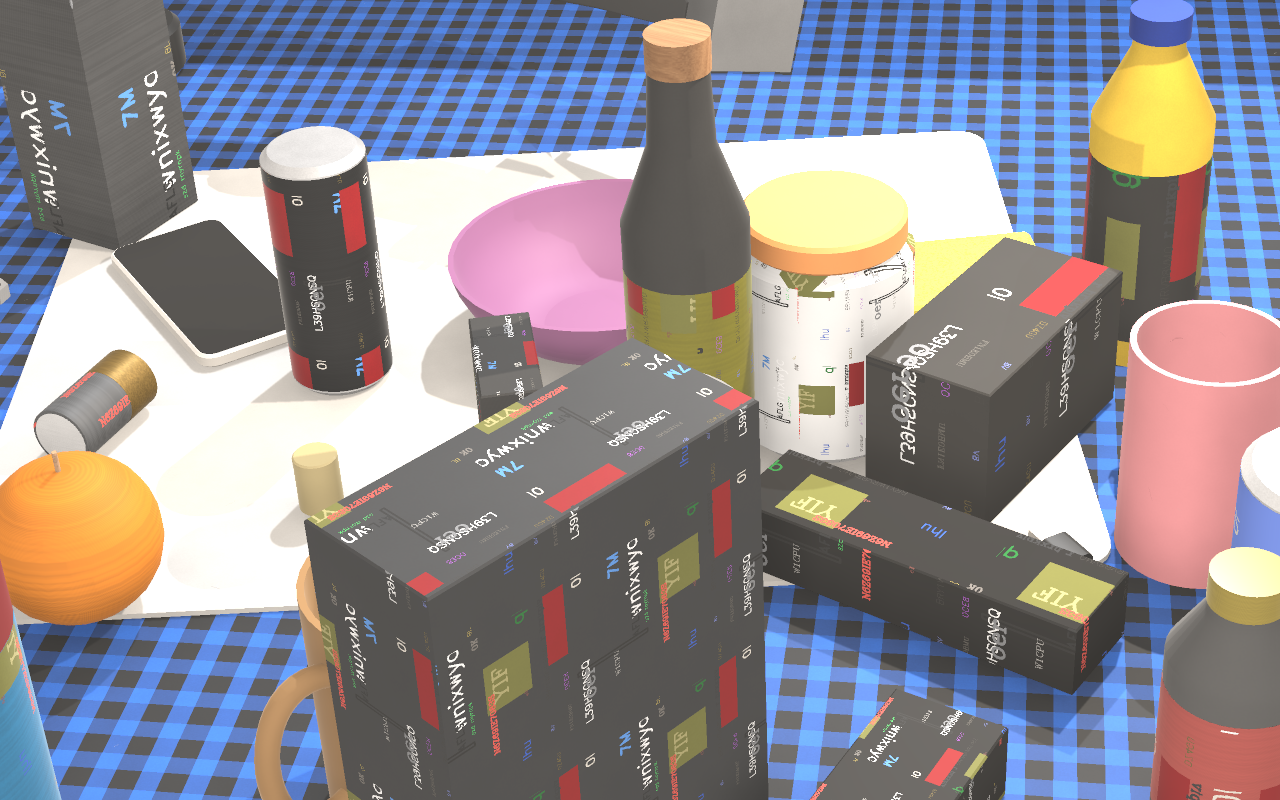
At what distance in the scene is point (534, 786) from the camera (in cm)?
80.9

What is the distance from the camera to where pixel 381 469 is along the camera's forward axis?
114.8 centimetres

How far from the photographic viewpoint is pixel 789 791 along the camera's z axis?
946 mm

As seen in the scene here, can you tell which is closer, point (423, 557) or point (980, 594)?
point (423, 557)

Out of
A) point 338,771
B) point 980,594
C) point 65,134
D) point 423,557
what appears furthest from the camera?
point 65,134

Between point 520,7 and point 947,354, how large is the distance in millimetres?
643

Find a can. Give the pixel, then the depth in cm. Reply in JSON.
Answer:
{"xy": [327, 259], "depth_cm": 115.7}

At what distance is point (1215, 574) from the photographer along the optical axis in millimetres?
847

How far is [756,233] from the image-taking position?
1082 mm

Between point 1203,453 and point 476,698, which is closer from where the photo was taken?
point 476,698

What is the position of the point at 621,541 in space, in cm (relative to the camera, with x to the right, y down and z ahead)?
(-0.6, 4.9, 79.2)

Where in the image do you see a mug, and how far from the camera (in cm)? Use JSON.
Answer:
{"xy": [1191, 432], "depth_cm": 99.9}

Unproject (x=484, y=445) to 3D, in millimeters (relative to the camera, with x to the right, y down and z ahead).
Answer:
(-54, 16, 802)

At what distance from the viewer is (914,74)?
1.497 meters

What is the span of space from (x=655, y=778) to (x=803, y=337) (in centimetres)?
29.4

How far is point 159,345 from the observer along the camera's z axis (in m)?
1.257

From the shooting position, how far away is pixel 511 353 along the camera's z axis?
107.2 centimetres

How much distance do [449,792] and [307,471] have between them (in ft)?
1.151

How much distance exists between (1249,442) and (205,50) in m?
0.849
